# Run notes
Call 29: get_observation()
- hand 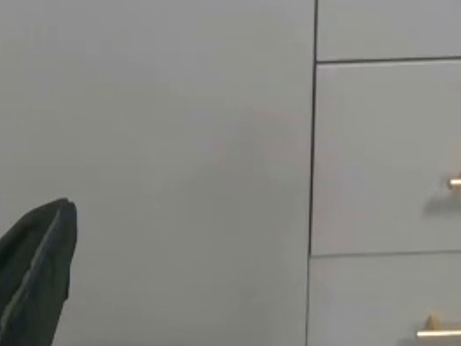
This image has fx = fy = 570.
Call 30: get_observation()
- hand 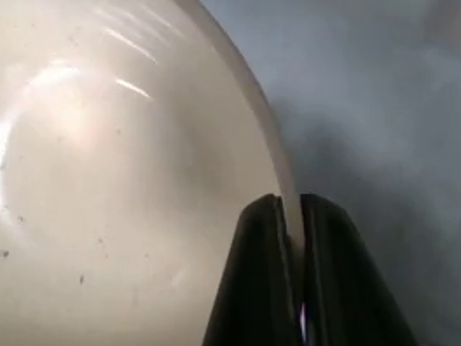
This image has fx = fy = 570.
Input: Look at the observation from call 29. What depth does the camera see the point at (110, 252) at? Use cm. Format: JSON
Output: {"estimate_cm": 59.8}
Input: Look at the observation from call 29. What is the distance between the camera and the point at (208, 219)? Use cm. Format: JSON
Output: {"estimate_cm": 56.8}
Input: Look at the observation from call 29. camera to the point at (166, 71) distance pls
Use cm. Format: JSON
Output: {"estimate_cm": 48.9}
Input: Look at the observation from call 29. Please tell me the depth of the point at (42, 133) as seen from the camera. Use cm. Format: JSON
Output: {"estimate_cm": 52.7}
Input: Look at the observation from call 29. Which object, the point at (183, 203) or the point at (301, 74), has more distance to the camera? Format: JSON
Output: {"estimate": "point at (183, 203)"}
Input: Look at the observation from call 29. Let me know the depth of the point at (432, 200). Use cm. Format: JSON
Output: {"estimate_cm": 54.9}
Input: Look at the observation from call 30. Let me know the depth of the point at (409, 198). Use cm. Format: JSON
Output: {"estimate_cm": 64.4}
